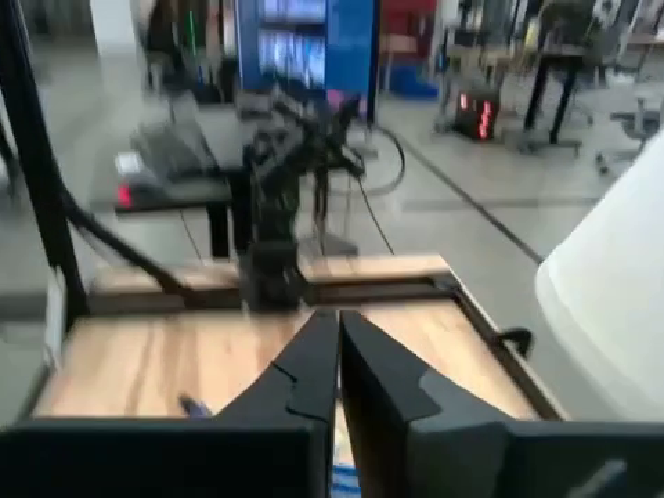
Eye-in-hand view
* **distance camera to the point at x=323, y=139 (mm):** 667
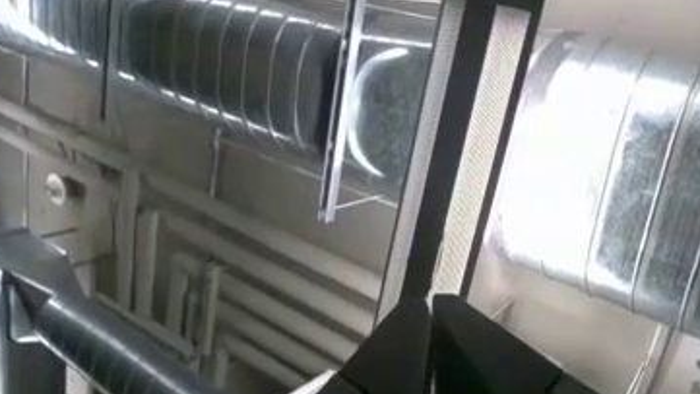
* **distance camera to the point at x=101, y=354 (mm):** 2658
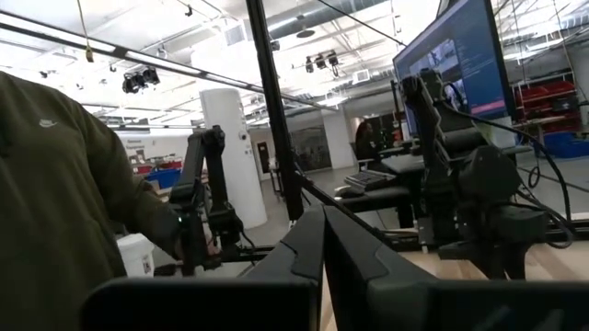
* **distance camera to the point at x=173, y=131 (mm):** 4808
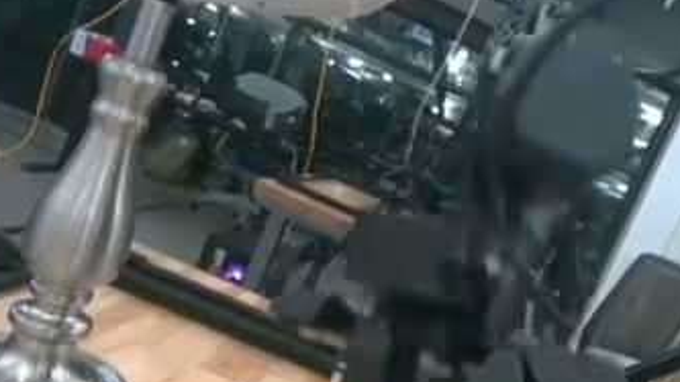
* **distance camera to the point at x=227, y=297 (mm):** 845
